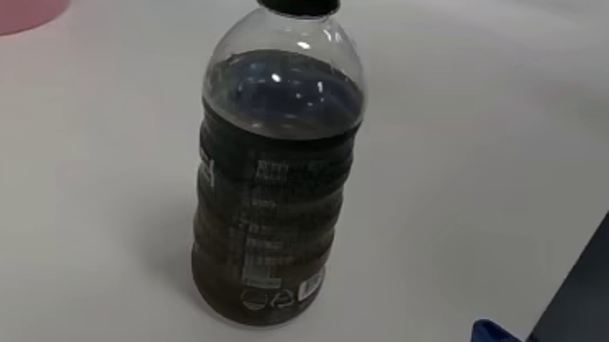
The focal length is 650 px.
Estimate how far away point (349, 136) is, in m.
0.26
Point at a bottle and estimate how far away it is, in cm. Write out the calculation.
Location: (284, 107)
Edges: (204, 123), (356, 133)
Apparent size = √((356 - 204)² + (133 - 123)²) = 152 px
Physical size ≈ 6.2 cm
Distance = focal length × physical size / apparent size = 650 × 6.2 / 152 = 26.5 cm
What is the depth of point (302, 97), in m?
0.25
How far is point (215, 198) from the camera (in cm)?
28.4
